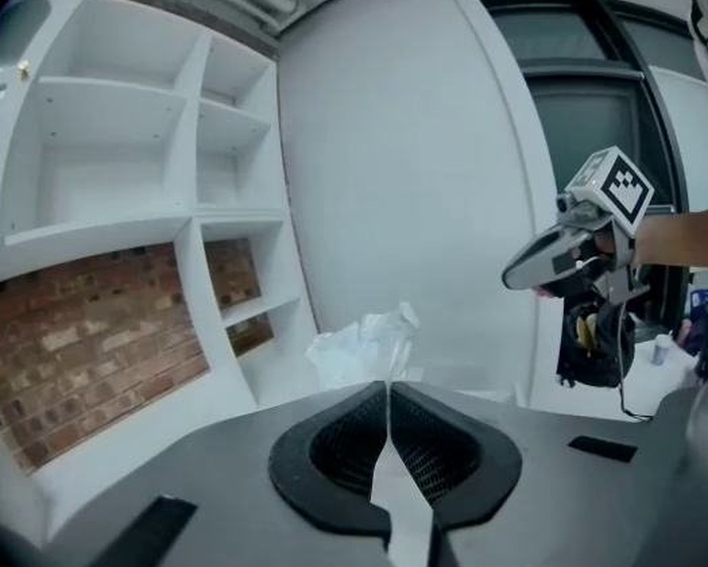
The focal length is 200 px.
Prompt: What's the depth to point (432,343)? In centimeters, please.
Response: 84.2 centimeters

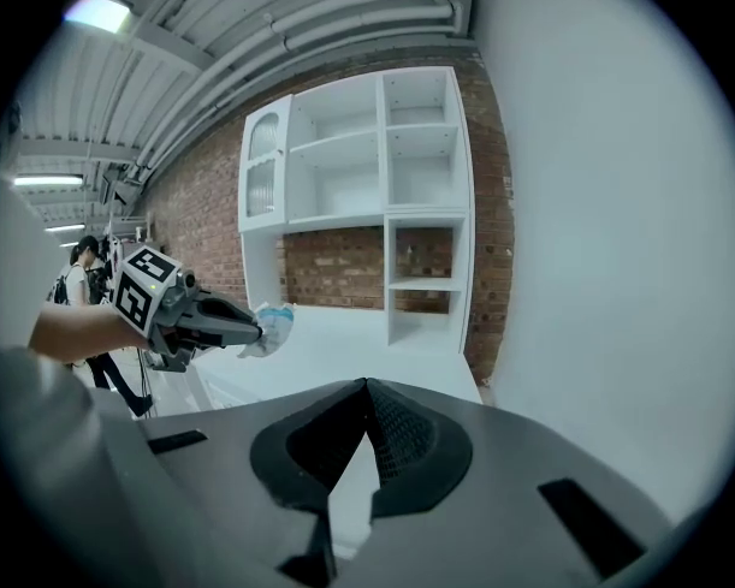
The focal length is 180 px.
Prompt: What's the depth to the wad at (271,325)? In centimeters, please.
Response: 22.5 centimeters

